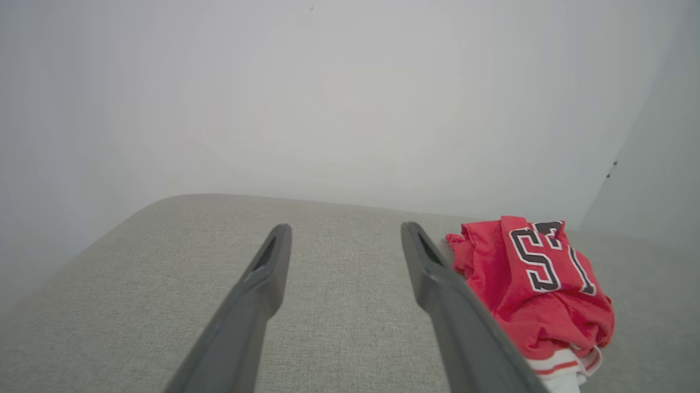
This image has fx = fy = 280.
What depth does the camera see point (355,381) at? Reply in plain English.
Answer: The distance between the lens and point (355,381) is 0.216 m.
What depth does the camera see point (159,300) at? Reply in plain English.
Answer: The distance between the lens and point (159,300) is 0.268 m.
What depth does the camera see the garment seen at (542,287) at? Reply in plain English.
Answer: The distance between the lens and the garment seen at (542,287) is 0.238 m.
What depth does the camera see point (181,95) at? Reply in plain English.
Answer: The distance between the lens and point (181,95) is 0.596 m.
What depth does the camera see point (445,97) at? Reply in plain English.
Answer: The distance between the lens and point (445,97) is 0.617 m.
